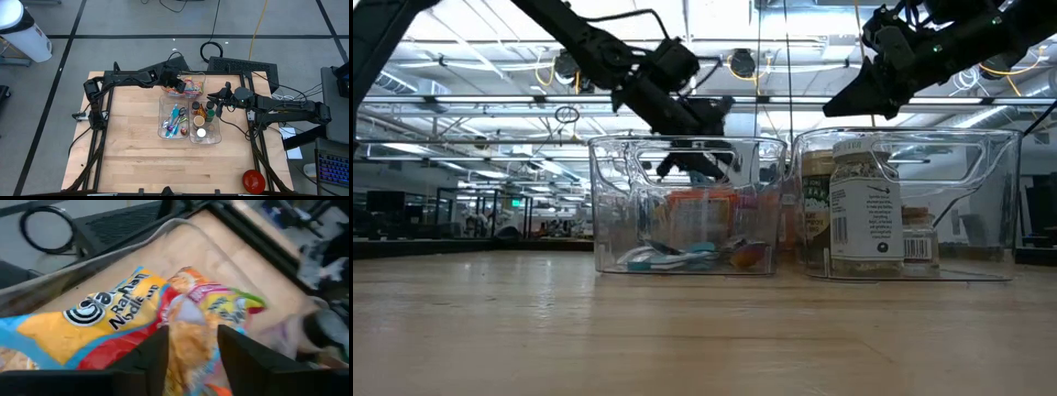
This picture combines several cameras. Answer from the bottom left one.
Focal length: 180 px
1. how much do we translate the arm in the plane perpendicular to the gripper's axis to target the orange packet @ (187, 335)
0.1 centimeters left and 1.6 centimeters down to line up with the orange packet @ (187, 335).
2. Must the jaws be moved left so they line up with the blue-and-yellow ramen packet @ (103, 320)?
yes
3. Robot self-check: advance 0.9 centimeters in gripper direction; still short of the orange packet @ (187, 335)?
yes
